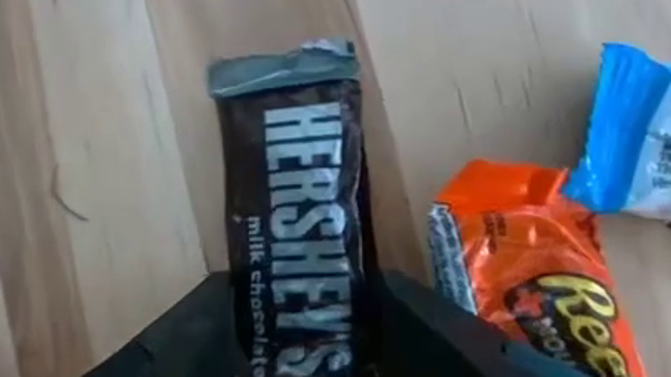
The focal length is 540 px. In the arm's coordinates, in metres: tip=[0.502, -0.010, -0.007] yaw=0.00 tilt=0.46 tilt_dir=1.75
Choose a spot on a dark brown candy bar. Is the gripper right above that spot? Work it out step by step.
Dark brown candy bar: pixel (288, 95)
Going straight down, the gripper lands at: (310, 293)
Offset right in the image ≈ -0.004 m
Offset up in the image ≈ 0.037 m
Image right, in the arm's axes = (cos(yaw), sin(yaw)) = (cos(0.00), sin(0.00)) = (1.000, 0.000)
Image up, in the arm's axes = (-sin(yaw), cos(yaw)) = (0.000, 1.000)
Move = offset right × image right + offset up × image up = -0.004 × (1.000, 0.000) + 0.037 × (0.000, 1.000) = (-0.004, 0.037) m
New position = tip + move = (0.502, -0.010) + (-0.004, 0.037) = (0.498, 0.027) m
Distance to move = √((-0.004)² + 0.037²) = 0.037 m
Lined up (within 0.02 m)? 0.037 ≥ 0.02, so no
